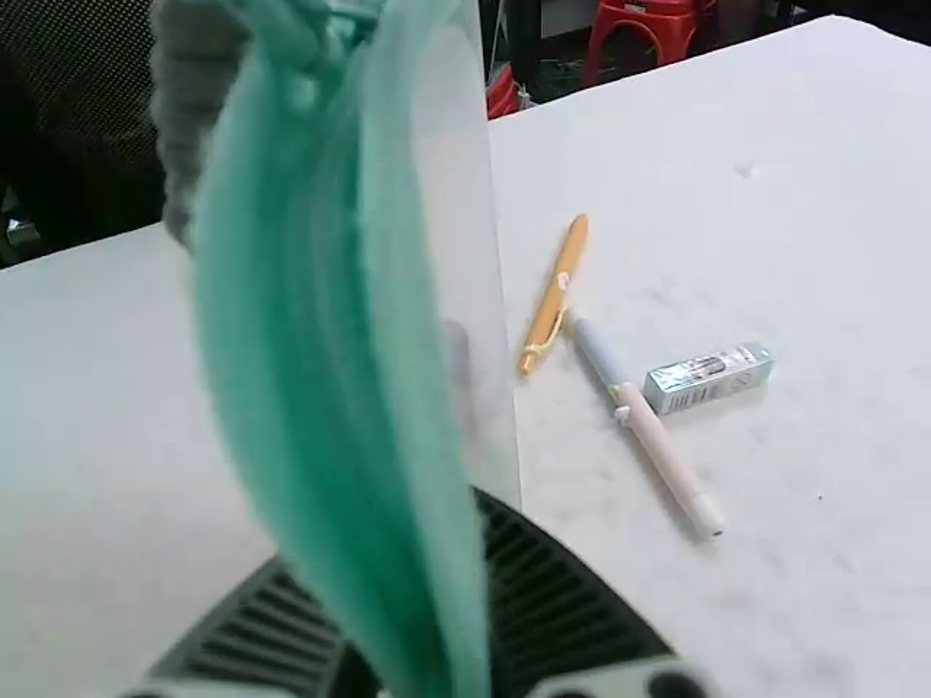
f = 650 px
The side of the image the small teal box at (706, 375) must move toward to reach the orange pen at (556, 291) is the left.
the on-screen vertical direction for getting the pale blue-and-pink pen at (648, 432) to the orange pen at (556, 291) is up
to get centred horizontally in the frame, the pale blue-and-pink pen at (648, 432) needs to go left.
